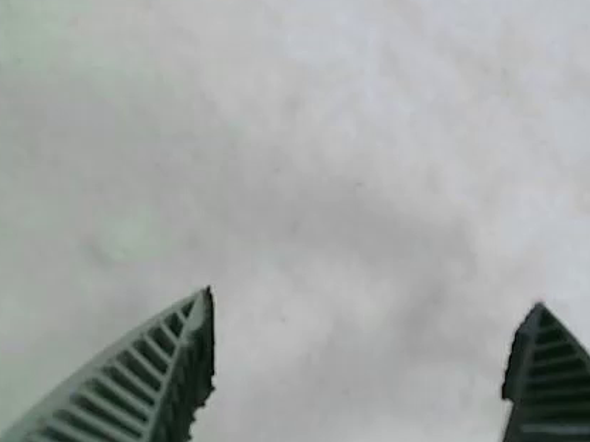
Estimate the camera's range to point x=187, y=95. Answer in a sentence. Looking through the camera, point x=187, y=95 is about 12.8 cm away.
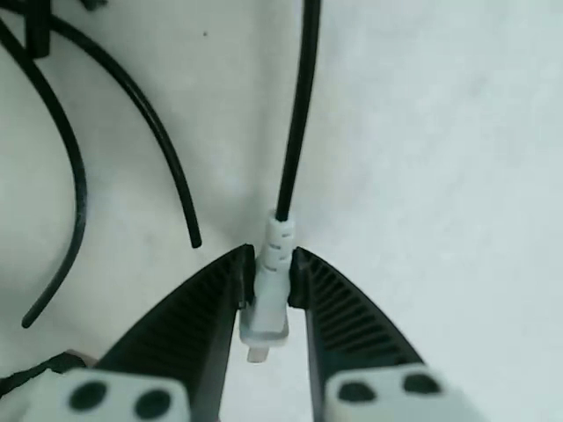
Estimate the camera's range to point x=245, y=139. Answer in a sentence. Looking through the camera, point x=245, y=139 is about 11.0 cm away.
